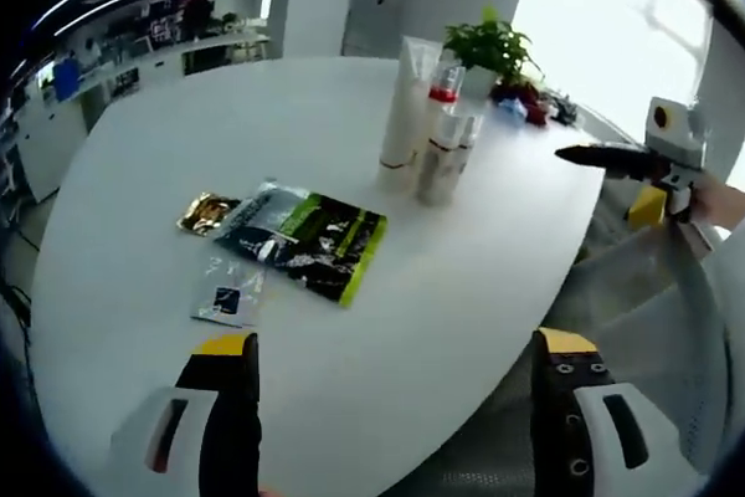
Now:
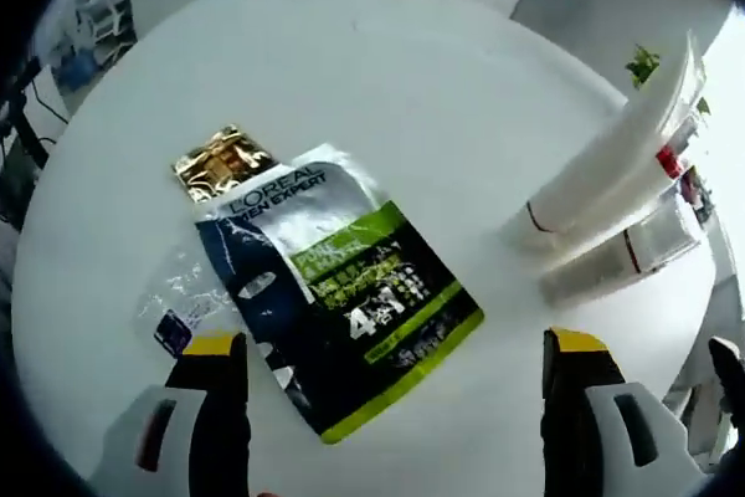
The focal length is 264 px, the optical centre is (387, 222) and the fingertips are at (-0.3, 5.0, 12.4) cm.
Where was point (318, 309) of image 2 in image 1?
[301, 243]
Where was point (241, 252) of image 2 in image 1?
[250, 239]
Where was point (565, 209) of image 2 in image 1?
[401, 149]
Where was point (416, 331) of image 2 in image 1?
[355, 236]
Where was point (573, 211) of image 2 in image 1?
[406, 148]
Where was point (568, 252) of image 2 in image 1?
[417, 171]
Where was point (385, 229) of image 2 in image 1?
[315, 203]
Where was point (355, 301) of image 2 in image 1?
[318, 234]
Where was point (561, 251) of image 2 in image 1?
[414, 173]
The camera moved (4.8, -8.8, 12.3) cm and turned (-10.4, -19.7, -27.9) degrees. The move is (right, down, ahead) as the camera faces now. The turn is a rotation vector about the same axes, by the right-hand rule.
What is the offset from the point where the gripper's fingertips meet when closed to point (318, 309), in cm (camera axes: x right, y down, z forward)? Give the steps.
Match in image 1: (301, 243)
Lens distortion: small
Corrected for the turn = (301, 243) rotated by (10.4, 19.7, 27.9) degrees = (403, 177)
Disparity in y = 177 - 309 = -132 px
Pixels from centre = 177 - 222 = -45 px
Depth = (focal length * move down - pixels from centre * move ahead) / disparity = (264 * (-8.8) - (-45) * 12.3) / (-132) = (-2323.2 - (-553.5)) / (-132) = -1769.7 / (-132) = 13.4 cm
Right of the camera ~ -3.8 cm
Down from the camera ~ 4.7 cm
Offset = (right, down, depth) - fingertips = (-3.8, 4.7, 13.4) - (-0.3, 5.0, 12.4) = (-3.5, -0.3, 1.0) cm
Would the fingertips close on that exact spot? maybe
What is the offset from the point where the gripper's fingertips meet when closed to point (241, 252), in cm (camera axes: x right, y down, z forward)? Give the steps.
Match in image 1: (250, 239)
Lens distortion: large, but it has little effect on this depth
Corrected for the turn = (250, 239) rotated by (10.4, 19.7, 27.9) degrees = (365, 153)
Disparity in x = 365 - 241 = 124 px
Pixels from centre = 365 - 387 = -22 px
Depth = (focal length * move right - pixels from centre * move ahead) / disparity = (264 * 4.8 - (-22) * 12.3) / 124 = (1267.2 - (-270.6)) / 124 = 1537.8 / 124 = 12.4 cm
Right of the camera ~ -7.8 cm
Down from the camera ~ 1.6 cm
Offset = (right, down, depth) - fingertips = (-7.8, 1.6, 12.4) - (-0.3, 5.0, 12.4) = (-7.5, -3.4, 0.0) cm
Would the fingertips close on that exact spot? no
